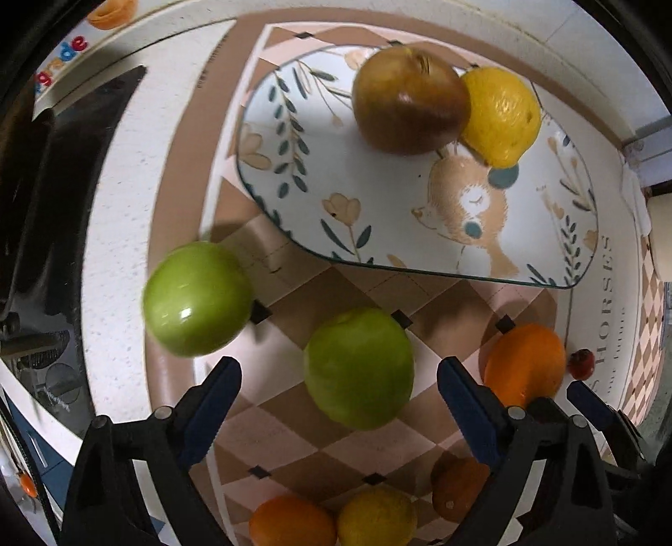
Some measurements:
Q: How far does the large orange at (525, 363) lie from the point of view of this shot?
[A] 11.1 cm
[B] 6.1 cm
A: A
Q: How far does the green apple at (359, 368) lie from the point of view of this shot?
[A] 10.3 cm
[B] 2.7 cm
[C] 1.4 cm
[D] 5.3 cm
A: A
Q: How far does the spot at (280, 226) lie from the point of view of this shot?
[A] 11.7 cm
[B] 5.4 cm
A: A
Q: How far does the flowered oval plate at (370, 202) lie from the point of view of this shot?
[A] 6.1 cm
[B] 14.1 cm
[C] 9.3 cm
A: B
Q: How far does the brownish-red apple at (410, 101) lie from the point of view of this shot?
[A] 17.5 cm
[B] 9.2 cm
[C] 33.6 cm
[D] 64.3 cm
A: B
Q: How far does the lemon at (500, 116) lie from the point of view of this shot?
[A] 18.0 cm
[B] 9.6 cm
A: B
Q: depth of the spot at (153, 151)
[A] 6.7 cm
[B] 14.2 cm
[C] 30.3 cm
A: B
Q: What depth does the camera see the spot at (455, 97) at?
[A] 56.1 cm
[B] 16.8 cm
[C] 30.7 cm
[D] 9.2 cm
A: D
